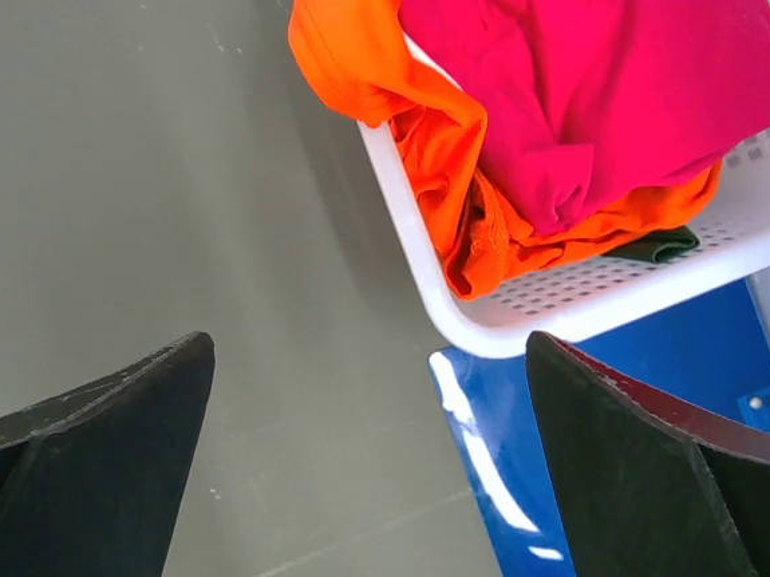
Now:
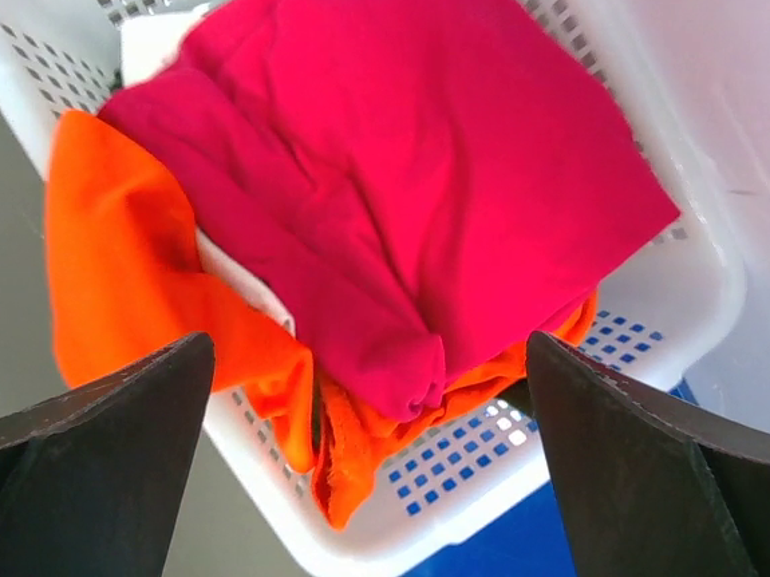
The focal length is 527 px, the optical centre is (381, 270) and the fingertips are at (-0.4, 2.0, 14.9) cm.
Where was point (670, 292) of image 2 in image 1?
out of view
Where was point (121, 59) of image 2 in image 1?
out of view
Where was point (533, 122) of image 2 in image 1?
out of view
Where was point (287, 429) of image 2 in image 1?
[440, 200]
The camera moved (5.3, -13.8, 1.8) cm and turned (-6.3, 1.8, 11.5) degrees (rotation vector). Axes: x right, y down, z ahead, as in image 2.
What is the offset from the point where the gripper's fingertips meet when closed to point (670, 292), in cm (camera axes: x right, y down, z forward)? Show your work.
In image 1: out of view, so can't triangulate
Estimated depth ≈ 28.9 cm
Right of the camera ≈ 16.0 cm
Down from the camera ≈ 1.2 cm
Offset = (right, down, depth) − fingertips = (16.0, 1.2, 28.9) − (-0.4, 2.0, 14.9) = (16.4, -0.8, 14.0) cm
Would closing now pinch that exact spot? no
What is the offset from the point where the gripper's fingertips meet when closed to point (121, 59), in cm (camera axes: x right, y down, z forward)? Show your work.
In image 1: out of view, so can't triangulate
Estimated depth ≈ 27.4 cm
Right of the camera ≈ -13.7 cm
Down from the camera ≈ -11.1 cm
Offset = (right, down, depth) − fingertips = (-13.7, -11.1, 27.4) − (-0.4, 2.0, 14.9) = (-13.3, -13.1, 12.5) cm
Would closing now pinch that exact spot? no
